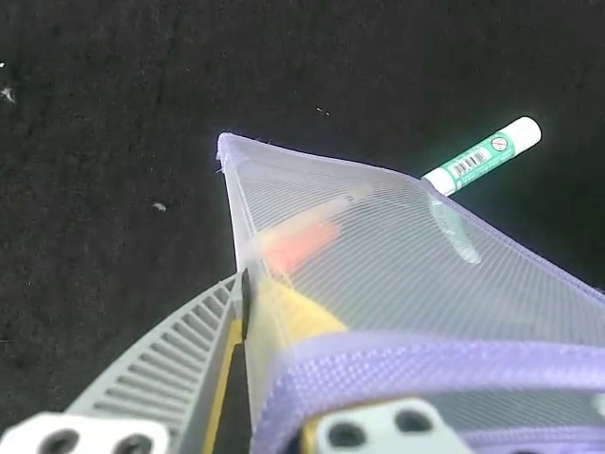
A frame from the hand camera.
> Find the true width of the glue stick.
About 2.0 cm.
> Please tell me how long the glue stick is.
My estimate is 8.4 cm.
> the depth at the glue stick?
It's 29.2 cm away.
